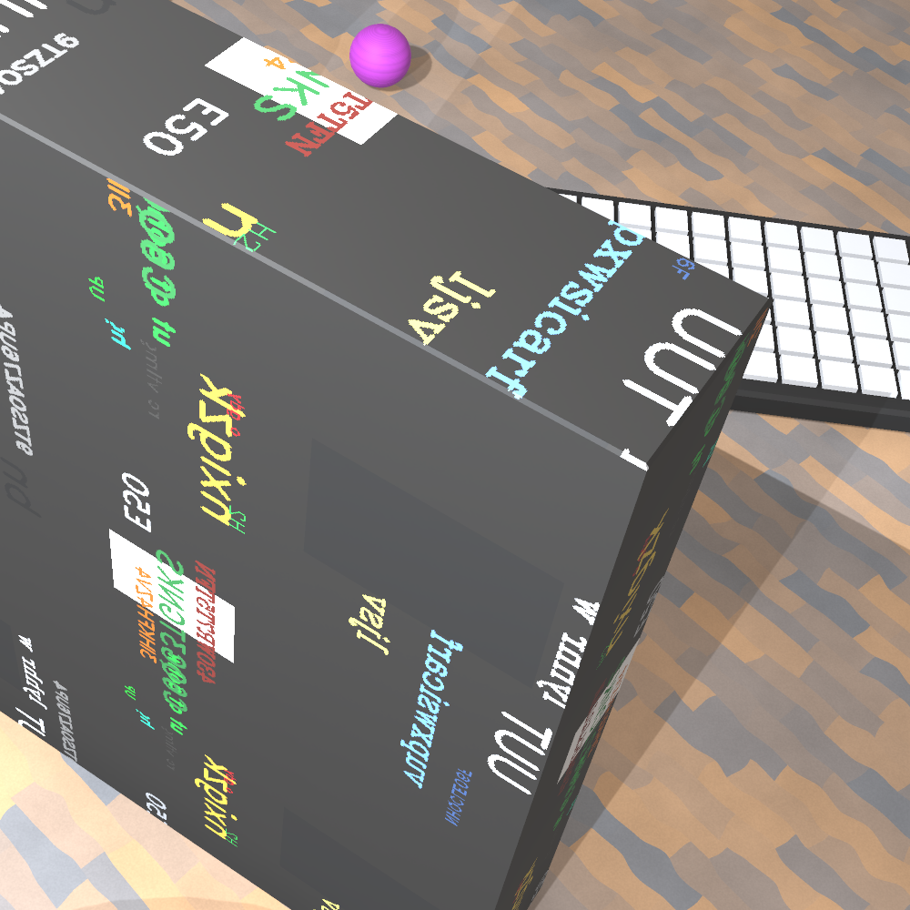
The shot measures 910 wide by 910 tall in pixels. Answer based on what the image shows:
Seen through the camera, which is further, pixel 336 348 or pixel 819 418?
pixel 819 418

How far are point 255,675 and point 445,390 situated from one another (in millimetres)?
154

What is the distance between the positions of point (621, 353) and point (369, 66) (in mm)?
545

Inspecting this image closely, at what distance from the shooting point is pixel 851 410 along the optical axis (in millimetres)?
690

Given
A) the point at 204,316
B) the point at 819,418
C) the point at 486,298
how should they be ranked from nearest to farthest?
the point at 486,298, the point at 204,316, the point at 819,418

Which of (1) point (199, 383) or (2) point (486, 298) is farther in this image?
(1) point (199, 383)

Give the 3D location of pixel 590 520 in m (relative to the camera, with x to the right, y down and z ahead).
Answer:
(0.027, 0.013, 0.295)

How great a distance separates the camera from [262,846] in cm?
49.4

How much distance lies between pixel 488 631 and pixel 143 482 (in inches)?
4.09

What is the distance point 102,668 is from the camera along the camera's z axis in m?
0.474

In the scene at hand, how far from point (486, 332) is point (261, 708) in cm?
17.7

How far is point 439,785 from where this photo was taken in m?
0.400

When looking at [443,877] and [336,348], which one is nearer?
[336,348]

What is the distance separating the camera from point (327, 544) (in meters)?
0.355

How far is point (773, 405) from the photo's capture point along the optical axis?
0.691 meters

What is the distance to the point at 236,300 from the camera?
314mm

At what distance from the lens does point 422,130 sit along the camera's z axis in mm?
333

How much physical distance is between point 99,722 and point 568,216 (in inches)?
10.75

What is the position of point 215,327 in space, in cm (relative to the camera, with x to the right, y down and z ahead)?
(-5.2, -2.8, 32.4)

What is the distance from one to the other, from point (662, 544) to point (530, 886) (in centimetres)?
18.7

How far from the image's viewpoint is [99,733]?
20.11 inches

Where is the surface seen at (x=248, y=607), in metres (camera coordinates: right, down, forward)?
(-0.055, 0.040, 0.395)

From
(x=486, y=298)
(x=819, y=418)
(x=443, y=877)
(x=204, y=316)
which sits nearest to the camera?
(x=486, y=298)
